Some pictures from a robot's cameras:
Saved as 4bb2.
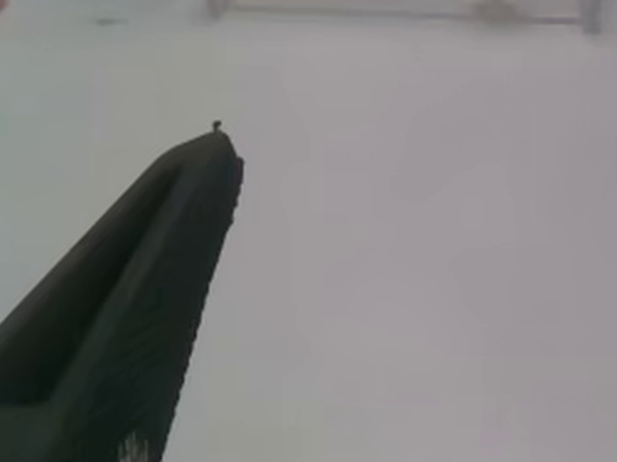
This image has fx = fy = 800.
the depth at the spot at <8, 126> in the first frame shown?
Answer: 16.9 inches
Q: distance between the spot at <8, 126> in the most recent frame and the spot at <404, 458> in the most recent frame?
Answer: 10.8 inches
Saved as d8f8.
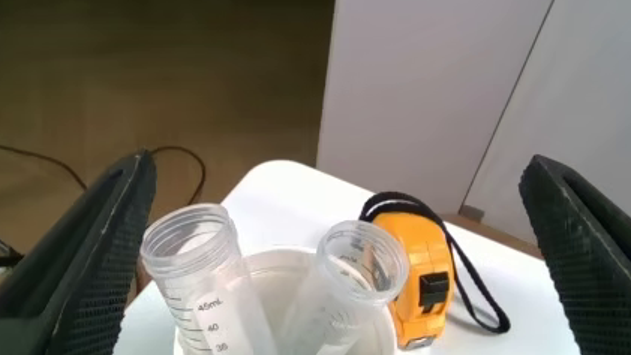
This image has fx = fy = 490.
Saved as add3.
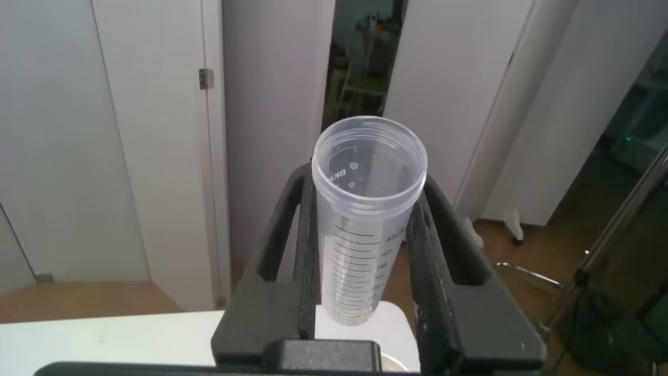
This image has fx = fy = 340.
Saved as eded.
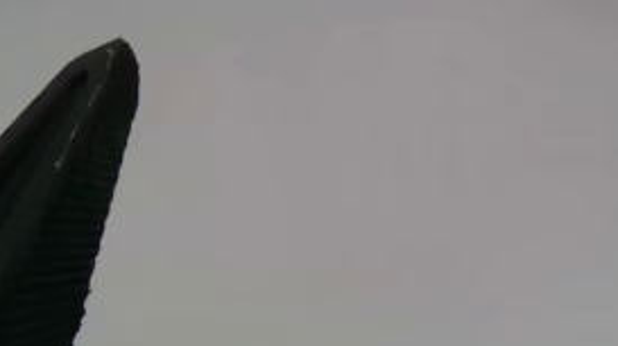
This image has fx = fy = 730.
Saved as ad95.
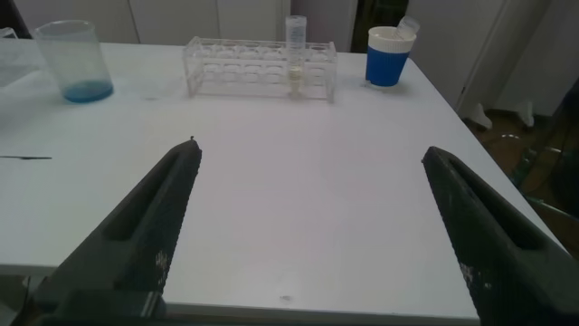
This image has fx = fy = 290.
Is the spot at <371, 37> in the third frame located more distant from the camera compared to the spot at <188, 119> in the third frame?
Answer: Yes
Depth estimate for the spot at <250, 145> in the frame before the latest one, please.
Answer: 12.7 inches
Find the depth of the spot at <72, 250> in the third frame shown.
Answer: 47.2 inches
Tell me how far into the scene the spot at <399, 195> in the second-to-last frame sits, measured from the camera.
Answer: 11.8 inches
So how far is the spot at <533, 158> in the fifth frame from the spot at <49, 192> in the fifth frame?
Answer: 51.8 inches
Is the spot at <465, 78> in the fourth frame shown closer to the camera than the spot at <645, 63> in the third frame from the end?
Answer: Yes
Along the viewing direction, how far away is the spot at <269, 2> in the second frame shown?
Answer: 86.8 inches
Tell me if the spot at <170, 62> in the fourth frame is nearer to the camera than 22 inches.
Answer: Yes
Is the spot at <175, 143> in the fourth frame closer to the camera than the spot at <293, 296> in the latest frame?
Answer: No
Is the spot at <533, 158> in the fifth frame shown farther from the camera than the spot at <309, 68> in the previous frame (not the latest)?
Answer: Yes
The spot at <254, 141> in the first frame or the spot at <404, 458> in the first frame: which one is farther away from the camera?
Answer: The spot at <254, 141> in the first frame
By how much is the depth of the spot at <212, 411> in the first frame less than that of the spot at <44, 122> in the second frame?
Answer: 48.8 inches
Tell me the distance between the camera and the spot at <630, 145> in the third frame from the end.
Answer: 118.6 inches
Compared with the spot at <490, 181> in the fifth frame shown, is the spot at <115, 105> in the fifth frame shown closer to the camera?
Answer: No
